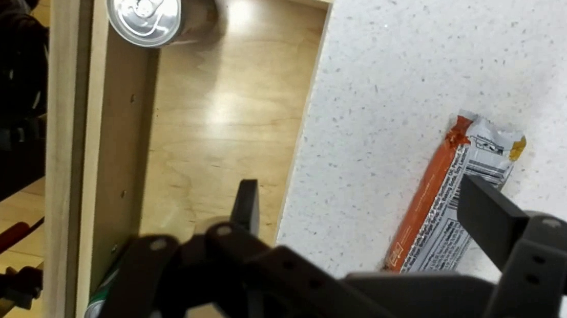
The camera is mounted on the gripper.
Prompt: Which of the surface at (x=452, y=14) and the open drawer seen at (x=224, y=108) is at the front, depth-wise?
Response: The surface at (x=452, y=14).

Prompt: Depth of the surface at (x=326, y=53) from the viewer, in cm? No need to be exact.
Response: 22 centimetres.

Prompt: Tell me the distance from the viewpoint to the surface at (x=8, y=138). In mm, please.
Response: 352 millimetres.

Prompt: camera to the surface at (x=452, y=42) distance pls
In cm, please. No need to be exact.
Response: 21 centimetres.

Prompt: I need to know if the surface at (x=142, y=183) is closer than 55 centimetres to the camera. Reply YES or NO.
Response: YES.

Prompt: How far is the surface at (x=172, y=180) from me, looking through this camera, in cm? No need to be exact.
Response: 42 centimetres.

